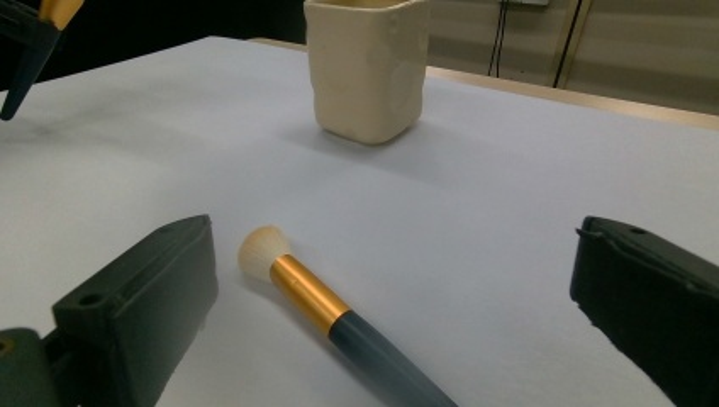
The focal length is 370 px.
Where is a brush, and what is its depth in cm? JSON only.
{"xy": [268, 262], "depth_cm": 18.6}
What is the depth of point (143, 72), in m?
0.506
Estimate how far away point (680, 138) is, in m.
0.310
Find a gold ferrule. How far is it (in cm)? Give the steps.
Pixel: (323, 307)
Edges: (295, 303), (318, 280)
Apparent size = √((318 − 295)² + (303 − 280)²) = 33 px
Physical size ≈ 1.5 cm
Depth = focal length × physical size / apparent size = 370 × 1.5 / 33 = 16.8 cm
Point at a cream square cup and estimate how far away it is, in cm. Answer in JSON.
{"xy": [368, 34], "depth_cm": 25.6}
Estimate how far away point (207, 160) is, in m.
0.308
